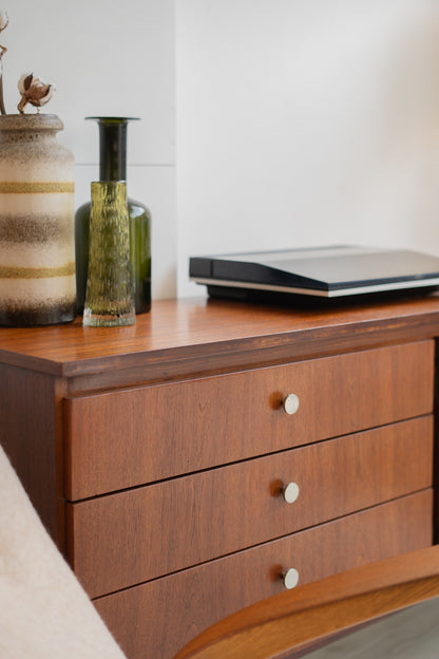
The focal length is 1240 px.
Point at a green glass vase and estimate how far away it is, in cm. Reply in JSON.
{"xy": [134, 214], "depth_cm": 163.4}
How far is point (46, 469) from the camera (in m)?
1.379
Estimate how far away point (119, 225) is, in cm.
153.9
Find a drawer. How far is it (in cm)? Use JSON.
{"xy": [237, 417], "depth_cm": 150.2}
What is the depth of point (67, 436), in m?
1.356
